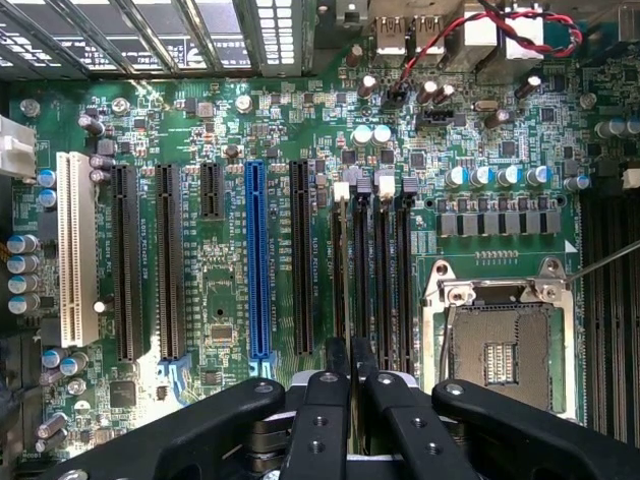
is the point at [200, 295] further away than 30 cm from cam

No.

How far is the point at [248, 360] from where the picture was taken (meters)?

0.191 m.

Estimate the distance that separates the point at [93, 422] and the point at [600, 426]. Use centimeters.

24.9 cm.

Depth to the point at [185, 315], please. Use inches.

7.5 in.

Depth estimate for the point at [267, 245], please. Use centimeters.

18.9 cm.

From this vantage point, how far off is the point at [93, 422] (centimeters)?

18.8 cm.

